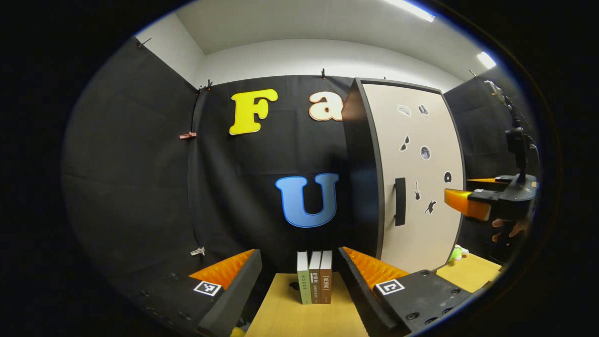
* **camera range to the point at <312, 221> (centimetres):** 81.1
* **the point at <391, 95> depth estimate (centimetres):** 40.2
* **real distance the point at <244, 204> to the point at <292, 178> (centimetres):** 30.1
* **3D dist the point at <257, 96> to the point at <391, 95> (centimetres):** 74.2
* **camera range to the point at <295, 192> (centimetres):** 82.2
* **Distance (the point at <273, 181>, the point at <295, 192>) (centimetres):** 13.2
